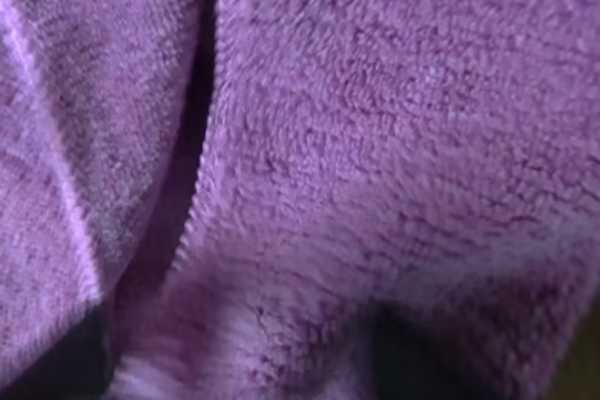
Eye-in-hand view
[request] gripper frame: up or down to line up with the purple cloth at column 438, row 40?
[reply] Up
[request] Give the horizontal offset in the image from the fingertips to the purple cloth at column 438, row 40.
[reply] Right by 3.6 centimeters
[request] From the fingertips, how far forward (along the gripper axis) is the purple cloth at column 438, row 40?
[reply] About 1.3 centimeters
